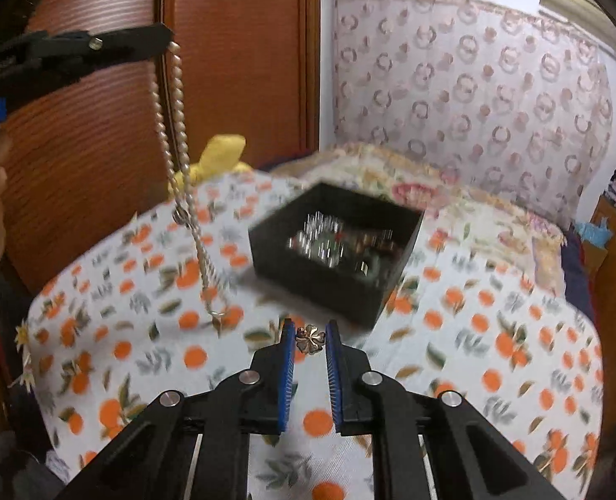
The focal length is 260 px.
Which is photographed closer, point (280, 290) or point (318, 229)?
point (280, 290)

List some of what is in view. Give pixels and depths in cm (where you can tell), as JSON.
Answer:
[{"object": "orange-print spread", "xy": [500, 358], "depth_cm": 17.3}, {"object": "black open box", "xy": [332, 271], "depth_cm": 19.1}, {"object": "necklace", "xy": [183, 136]}]

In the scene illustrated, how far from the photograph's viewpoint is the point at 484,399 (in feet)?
0.483

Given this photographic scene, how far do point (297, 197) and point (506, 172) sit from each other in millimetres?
1978

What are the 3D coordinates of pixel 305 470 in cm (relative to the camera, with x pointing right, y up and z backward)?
(-0.2, -14.2, -12.2)

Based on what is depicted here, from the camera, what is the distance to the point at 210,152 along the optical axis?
0.575 metres

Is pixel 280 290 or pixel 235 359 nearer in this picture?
pixel 235 359

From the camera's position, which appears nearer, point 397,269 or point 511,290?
point 397,269

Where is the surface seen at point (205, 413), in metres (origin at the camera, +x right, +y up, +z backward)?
(-0.031, -0.049, -0.062)

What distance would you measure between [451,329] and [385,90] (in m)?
2.080

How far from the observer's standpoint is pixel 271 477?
118 mm

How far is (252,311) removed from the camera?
0.745 ft

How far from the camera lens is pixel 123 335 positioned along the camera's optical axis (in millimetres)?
198

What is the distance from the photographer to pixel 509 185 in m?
1.483

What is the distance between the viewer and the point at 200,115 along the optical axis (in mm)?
779

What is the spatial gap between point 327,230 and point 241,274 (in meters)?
0.106

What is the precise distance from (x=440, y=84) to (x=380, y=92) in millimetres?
499

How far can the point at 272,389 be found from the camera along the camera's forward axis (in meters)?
0.073
